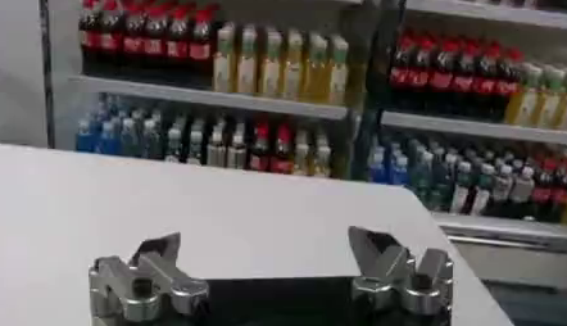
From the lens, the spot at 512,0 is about 4.3 feet away.
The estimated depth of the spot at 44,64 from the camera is 3.9 feet.
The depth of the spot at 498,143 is 5.4 feet.
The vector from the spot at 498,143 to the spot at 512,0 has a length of 1.8 feet.
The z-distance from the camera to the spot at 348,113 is 4.5 feet.
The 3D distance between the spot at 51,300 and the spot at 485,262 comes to 4.7 feet.
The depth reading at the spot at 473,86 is 4.5 feet.
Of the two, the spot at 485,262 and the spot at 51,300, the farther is the spot at 485,262.
